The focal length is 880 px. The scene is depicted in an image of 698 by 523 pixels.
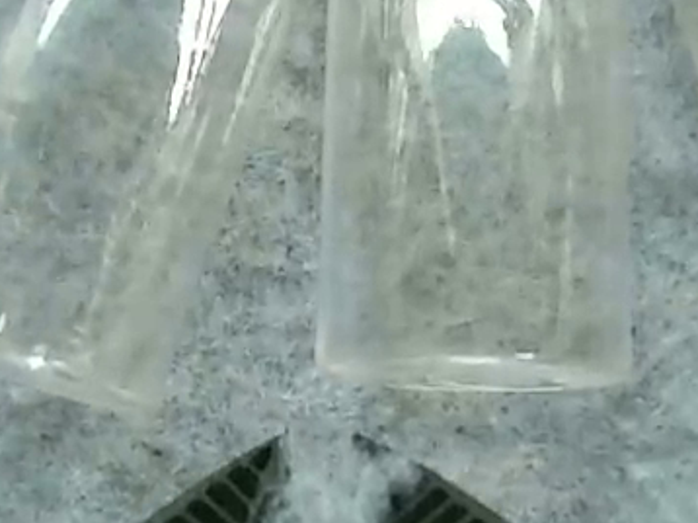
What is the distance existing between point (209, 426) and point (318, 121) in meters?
0.053

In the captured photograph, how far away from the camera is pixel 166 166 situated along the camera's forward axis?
147 mm

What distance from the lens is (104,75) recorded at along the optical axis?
0.150 m

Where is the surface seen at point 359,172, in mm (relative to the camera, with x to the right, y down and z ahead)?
(2, -14, 145)

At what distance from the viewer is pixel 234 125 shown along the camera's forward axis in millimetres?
147

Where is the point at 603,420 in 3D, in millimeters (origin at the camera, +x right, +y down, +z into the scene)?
(40, 25, 136)

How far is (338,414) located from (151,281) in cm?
3.7

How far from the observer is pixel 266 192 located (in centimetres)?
14.5

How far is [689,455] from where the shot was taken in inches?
5.29

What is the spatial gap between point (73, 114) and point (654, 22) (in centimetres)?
9.6

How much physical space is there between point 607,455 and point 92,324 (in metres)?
0.084

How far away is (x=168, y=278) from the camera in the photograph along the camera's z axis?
0.471ft

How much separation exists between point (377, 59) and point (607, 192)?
43mm

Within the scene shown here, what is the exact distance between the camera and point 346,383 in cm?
13.9

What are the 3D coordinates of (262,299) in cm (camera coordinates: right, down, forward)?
(-1.4, 0.6, 14.2)

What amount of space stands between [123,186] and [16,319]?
0.091 feet

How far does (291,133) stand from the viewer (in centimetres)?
14.7

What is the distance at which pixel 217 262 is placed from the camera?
0.144 meters
